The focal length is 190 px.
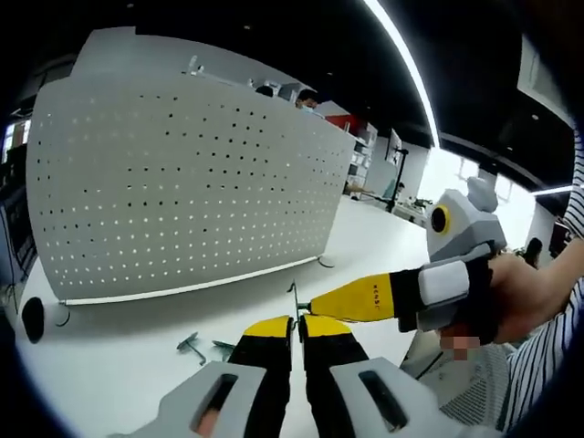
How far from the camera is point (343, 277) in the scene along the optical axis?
50.8 cm

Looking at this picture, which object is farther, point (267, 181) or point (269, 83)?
point (269, 83)

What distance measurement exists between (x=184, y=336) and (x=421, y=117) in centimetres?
484.3

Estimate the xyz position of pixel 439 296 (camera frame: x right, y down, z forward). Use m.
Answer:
(0.079, 0.039, 0.077)

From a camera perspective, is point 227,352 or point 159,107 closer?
point 159,107

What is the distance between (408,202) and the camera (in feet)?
10.216

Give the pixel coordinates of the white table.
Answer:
(109, 355)

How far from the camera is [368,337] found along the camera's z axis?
312 millimetres

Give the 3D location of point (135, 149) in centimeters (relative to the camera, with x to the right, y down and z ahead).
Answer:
(-21.3, -10.2, 18.0)

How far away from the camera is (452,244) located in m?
0.121

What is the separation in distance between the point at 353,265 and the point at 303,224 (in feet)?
0.794

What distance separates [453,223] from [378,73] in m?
3.457

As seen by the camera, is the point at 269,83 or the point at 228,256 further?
the point at 269,83

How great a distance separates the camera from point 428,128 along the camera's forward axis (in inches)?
133.32

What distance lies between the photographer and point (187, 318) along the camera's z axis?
10.29 inches

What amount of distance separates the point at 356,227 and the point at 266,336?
981mm

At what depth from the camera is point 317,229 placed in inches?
20.44

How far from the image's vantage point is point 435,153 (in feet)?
12.903

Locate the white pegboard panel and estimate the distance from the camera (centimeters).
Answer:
(182, 182), 24.9 centimeters
